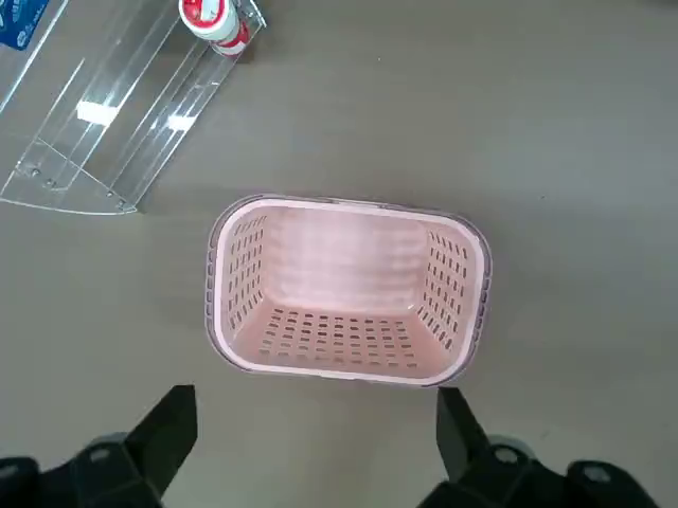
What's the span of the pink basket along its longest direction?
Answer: About 0.300 metres.
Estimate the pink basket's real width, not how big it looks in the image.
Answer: About 0.200 metres.
